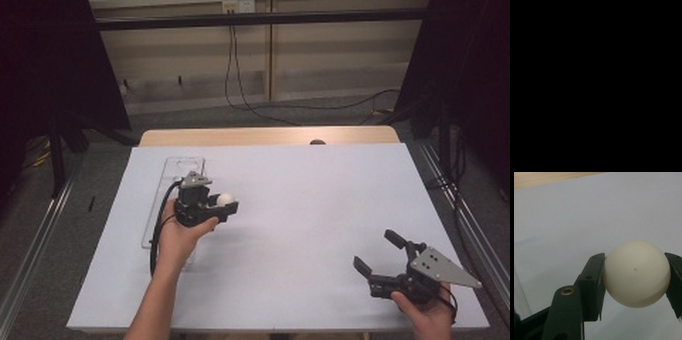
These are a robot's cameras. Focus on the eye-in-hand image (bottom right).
From where this photo was taken, how far away is the white ball @ [636, 273]?

approximately 6.4 cm

How far does the point at [580, 236] lie from the point of view of this shot?

approximately 23.8 cm

Camera-to-point at [595, 180] range?

approximately 33.2 cm

Work out whether the point at [545, 273] or the point at [536, 215] is the more distant one.

the point at [536, 215]

